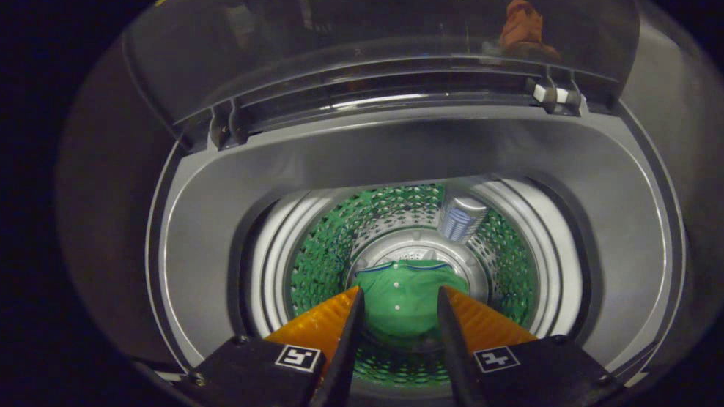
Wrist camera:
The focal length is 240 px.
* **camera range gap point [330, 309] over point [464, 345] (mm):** 49
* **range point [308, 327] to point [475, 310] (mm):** 88
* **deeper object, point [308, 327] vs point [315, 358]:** point [308, 327]
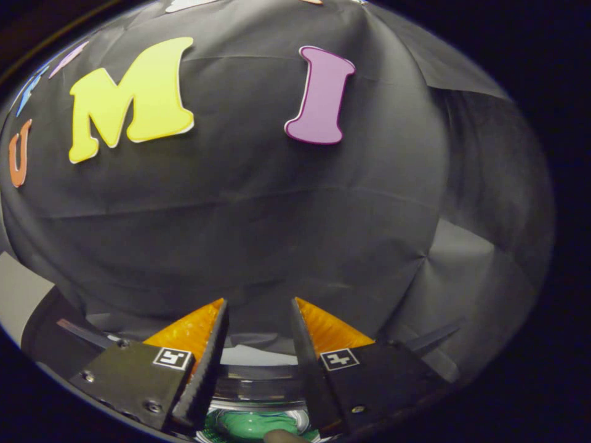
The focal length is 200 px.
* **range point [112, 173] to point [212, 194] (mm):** 263
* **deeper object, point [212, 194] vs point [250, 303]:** point [250, 303]
